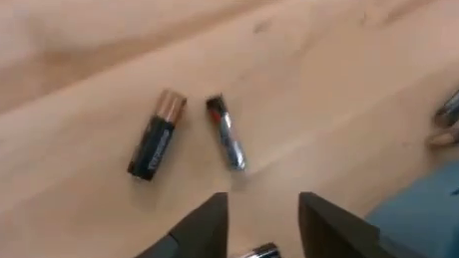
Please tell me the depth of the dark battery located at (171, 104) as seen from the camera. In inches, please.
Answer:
The distance from the camera to the dark battery located at (171, 104) is 6.9 in.
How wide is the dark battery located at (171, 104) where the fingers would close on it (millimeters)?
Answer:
The dark battery located at (171, 104) is roughly 15 mm across.
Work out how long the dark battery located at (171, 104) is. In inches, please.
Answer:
The estimated length of the dark battery located at (171, 104) is 1.9 in.
